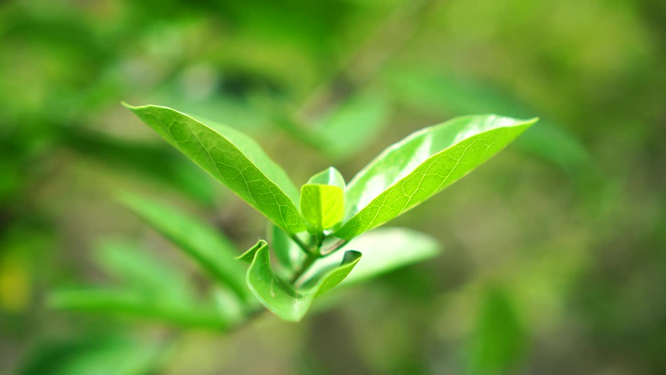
> How far into the scene is the green leaf seen at x=423, y=167, counting from the camera? A rough figure will do.
Approximately 17 centimeters.
> depth of the surface at x=400, y=190
A rough figure will do.
Approximately 18 centimeters.
> Measure the straight-line distance from the surface at x=400, y=190 to the green leaf seen at x=423, y=167. A rough figure will do.
Approximately 1 centimeter.
> How far back from the lens is the surface at x=229, y=172? A rough figure will do.
Approximately 18 centimeters.
> Work out how far the surface at x=492, y=140 is from the camera's viewpoint. A rough figure will do.
Approximately 18 centimeters.
